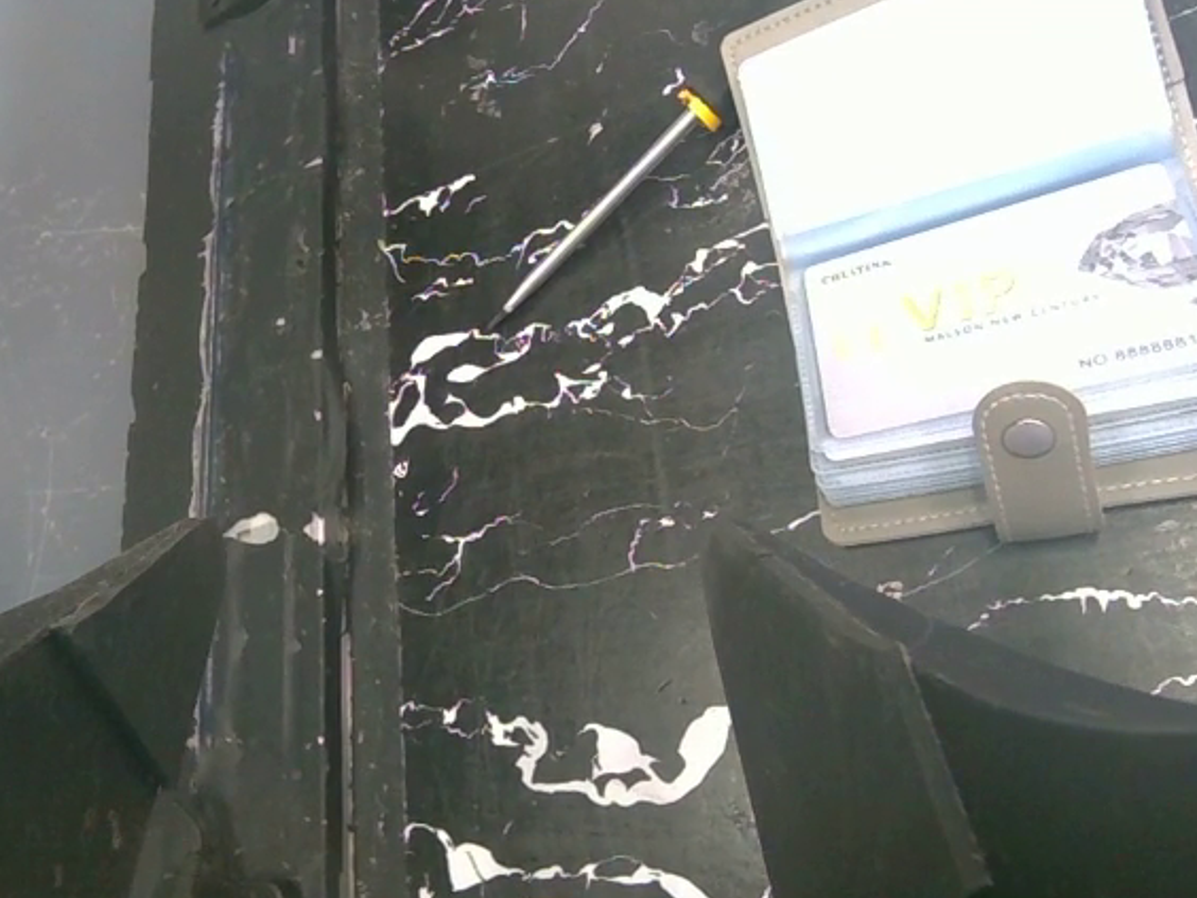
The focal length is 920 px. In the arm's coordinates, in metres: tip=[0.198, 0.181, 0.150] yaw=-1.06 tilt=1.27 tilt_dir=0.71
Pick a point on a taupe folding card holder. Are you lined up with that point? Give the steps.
Taupe folding card holder: at (1081, 347)
Where the gripper would land if it went straight down: (725, 625)
Offset right in the image ≈ 0.097 m
Offset up in the image ≈ 0.055 m
Image right, in the arm's axes = (cos(yaw), sin(yaw)) = (cos(-1.06), sin(-1.06)) = (0.489, -0.872)
Image up, in the arm's axes = (-sin(yaw), cos(yaw)) = (0.872, 0.489)
Move = offset right × image right + offset up × image up = 0.097 × (0.489, -0.872) + 0.055 × (0.872, 0.489) = (0.095, -0.058) m
Goal = tip + move = (0.198, 0.181) + (0.095, -0.058) = (0.293, 0.123) m
Distance to move = √(0.095² + (-0.058)²) = 0.111 m
Lined up (within 0.02 m)? 0.111 ≥ 0.02, so no
